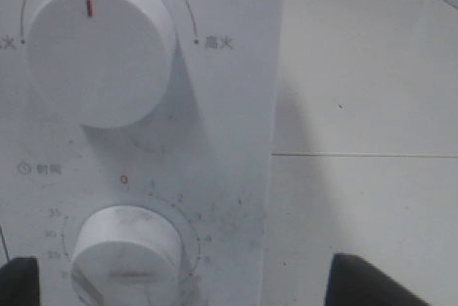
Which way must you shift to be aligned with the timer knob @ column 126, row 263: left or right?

left

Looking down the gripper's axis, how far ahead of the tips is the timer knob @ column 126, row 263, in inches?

1.3 inches

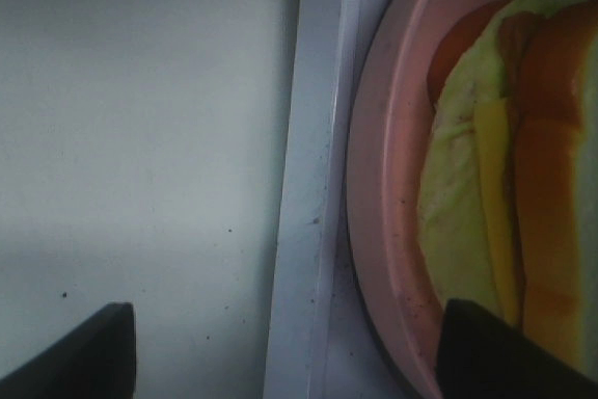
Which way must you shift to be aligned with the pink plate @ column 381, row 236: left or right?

right

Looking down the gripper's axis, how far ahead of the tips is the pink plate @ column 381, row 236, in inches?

2.0 inches

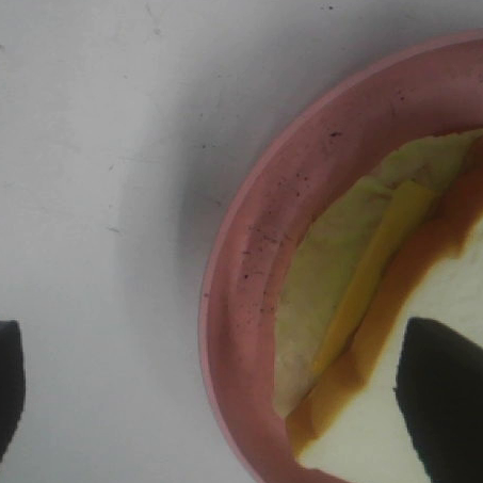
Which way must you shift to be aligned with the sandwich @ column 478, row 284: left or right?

right

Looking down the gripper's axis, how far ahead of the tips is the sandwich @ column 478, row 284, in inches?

2.1 inches

